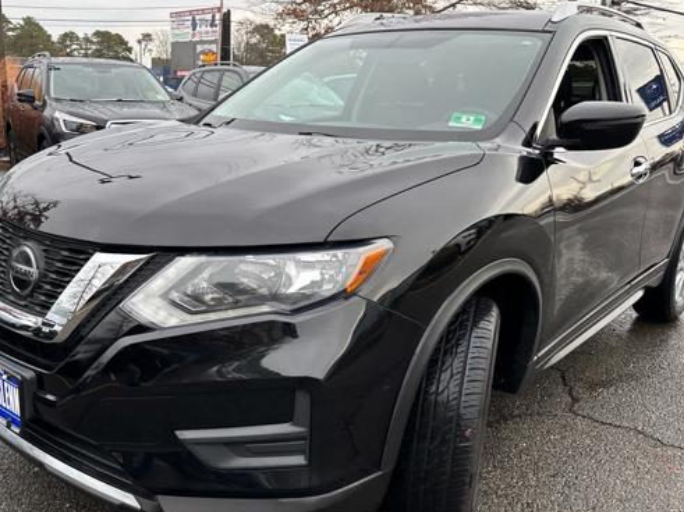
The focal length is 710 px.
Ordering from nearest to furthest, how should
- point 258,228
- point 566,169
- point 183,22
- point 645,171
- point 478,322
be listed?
point 258,228 → point 478,322 → point 566,169 → point 645,171 → point 183,22

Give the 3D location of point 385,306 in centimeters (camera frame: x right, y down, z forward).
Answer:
(11, 13, 178)

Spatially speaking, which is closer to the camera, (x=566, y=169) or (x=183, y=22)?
(x=566, y=169)

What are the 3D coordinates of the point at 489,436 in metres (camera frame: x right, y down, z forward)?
(0.62, 0.76, 3.01)

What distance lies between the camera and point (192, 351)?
65.8 inches

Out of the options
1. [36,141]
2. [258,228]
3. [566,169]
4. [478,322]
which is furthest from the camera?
[36,141]

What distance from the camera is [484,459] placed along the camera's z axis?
2.81 meters

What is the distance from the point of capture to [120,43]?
242ft

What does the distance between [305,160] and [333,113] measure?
2.81 feet

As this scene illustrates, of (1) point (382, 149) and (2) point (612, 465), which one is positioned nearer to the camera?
(1) point (382, 149)

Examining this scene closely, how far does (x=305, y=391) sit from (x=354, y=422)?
0.16 meters

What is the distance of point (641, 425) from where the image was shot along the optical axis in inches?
126

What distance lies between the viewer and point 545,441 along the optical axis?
3.00m

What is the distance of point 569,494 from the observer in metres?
2.61

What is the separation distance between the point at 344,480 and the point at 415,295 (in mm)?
500

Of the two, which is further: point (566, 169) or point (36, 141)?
point (36, 141)

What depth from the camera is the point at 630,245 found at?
3289 millimetres

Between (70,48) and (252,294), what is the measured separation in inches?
2964

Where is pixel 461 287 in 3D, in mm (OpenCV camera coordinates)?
(332, 88, 2000)

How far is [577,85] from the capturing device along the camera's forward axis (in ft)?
9.92

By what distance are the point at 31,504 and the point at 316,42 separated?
2.53m

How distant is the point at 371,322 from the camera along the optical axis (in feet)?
5.73

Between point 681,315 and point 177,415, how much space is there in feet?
13.4
